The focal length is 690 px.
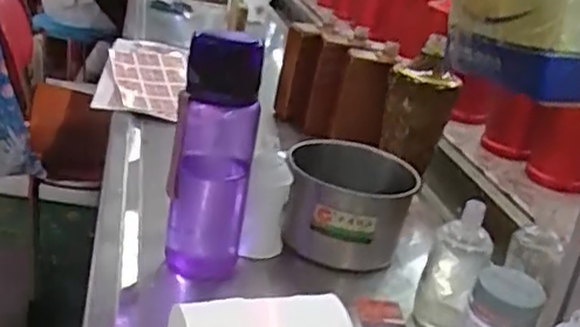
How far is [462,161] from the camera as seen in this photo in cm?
96.0

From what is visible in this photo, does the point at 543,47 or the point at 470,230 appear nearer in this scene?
the point at 543,47

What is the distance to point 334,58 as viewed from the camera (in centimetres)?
103.1

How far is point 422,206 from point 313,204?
237 mm

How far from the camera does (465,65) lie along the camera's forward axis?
19.18 inches

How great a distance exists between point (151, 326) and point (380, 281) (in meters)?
0.244

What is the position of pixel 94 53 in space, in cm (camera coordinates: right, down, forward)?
(-77.2, -43.4, 271.4)

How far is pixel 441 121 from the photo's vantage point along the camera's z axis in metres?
0.924

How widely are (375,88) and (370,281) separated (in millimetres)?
399

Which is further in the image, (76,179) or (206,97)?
(76,179)

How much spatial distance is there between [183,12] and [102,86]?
70.7 centimetres

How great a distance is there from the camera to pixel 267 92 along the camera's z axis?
3.845ft

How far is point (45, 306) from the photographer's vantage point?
1506mm

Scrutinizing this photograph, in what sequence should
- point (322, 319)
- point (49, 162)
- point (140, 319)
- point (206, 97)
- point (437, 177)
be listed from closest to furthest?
point (322, 319) → point (206, 97) → point (140, 319) → point (437, 177) → point (49, 162)

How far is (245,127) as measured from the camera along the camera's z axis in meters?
0.639

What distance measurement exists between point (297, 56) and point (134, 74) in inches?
10.35

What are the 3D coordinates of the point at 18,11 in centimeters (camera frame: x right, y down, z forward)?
(-62.7, -35.1, 158.3)

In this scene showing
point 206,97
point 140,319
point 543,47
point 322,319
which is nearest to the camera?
point 543,47

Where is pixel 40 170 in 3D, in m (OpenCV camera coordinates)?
(-0.503, 0.014, 1.383)

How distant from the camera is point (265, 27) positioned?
6.145 feet

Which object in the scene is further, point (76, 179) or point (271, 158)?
point (76, 179)

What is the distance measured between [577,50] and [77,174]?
46.59 inches

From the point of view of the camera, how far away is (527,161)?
3.328ft
